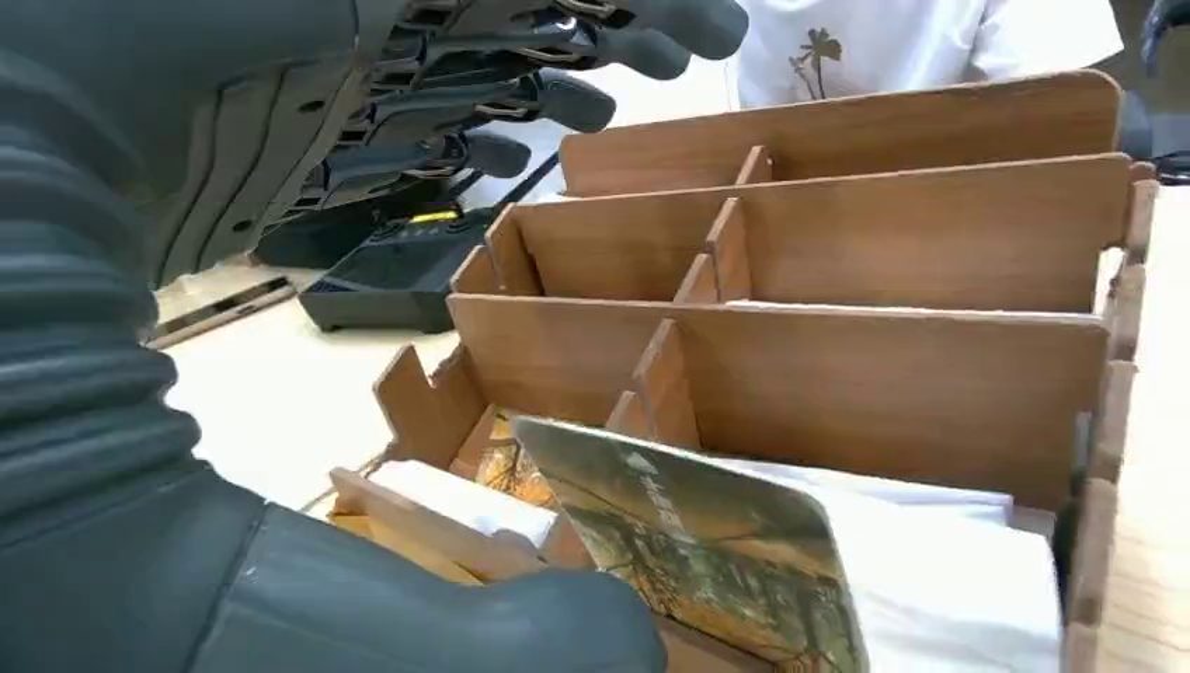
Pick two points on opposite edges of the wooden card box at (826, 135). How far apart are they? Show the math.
Physical size ≈ 18.7 cm
Endpoints: (561, 159), (1118, 109)
Apparent size = √((1118 − 561)² + (159 − 109)²) = 559 px
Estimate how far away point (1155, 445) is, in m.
0.223
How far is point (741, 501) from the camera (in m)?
0.079
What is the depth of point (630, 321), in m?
0.187
